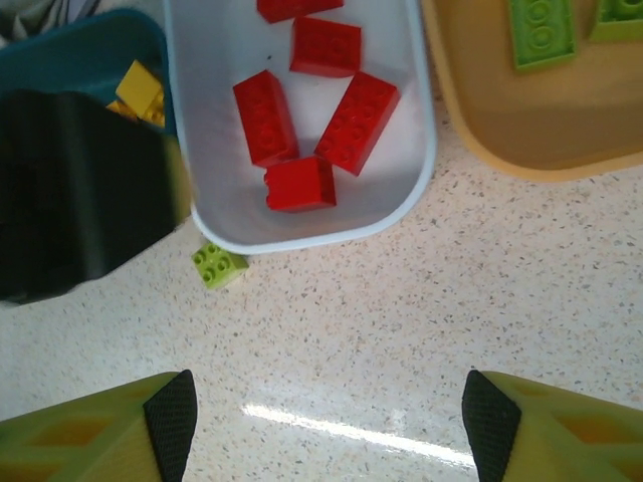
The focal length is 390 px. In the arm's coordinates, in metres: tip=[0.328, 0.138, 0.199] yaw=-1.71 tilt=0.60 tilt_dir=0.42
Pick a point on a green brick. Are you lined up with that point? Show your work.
Green brick: at (544, 37)
Where the gripper would land, going straight down: (420, 304)
Error right in the picture ≈ 0.079 m
Error up in the picture ≈ 0.164 m
Picture right, in the arm's axes = (cos(yaw), sin(yaw)) = (cos(-1.71), sin(-1.71)) = (-0.139, -0.990)
Picture up, in the arm's axes = (-sin(yaw), cos(yaw)) = (0.990, -0.139)
Move = error right × picture right + error up × picture up = 0.079 × (-0.139, -0.990) + 0.164 × (0.990, -0.139) = (0.151, -0.101) m
Goal = tip + move = (0.328, 0.138) + (0.151, -0.101) = (0.479, 0.037) m
Distance to move = √(0.151² + (-0.101)²) = 0.182 m
Lined up (within 0.02 m)? 0.182 ≥ 0.02, so no
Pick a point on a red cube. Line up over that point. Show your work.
Red cube: at (327, 47)
Where the gripper would land, going straight down: (420, 304)
Error right in the picture ≈ -0.056 m
Error up in the picture ≈ 0.179 m
Picture right, in the arm's axes = (cos(yaw), sin(yaw)) = (cos(-1.71), sin(-1.71)) = (-0.139, -0.990)
Picture up, in the arm's axes = (-sin(yaw), cos(yaw)) = (0.990, -0.139)
Move = error right × picture right + error up × picture up = -0.056 × (-0.139, -0.990) + 0.179 × (0.990, -0.139) = (0.185, 0.031) m
Goal = tip + move = (0.328, 0.138) + (0.185, 0.031) = (0.513, 0.169) m
Distance to move = √(0.185² + 0.031²) = 0.188 m
Lined up to begin with (within 0.02 m)? 0.188 ≥ 0.02, so no
